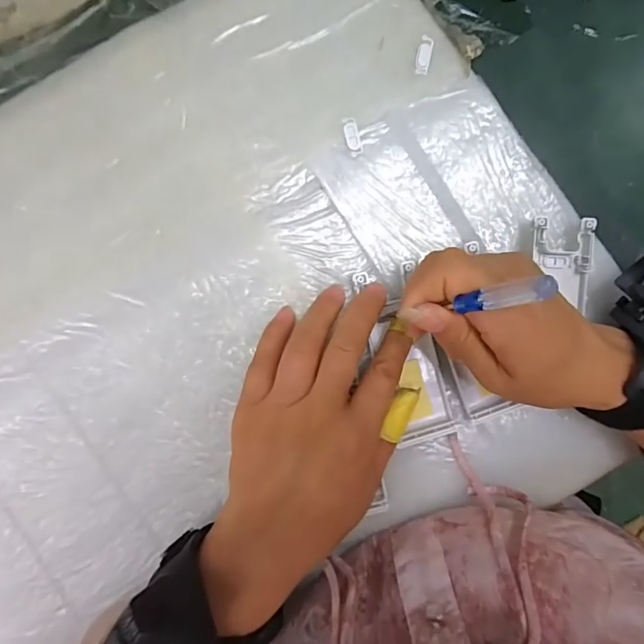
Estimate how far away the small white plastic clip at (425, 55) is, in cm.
30.0
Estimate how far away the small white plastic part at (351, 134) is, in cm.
29.5
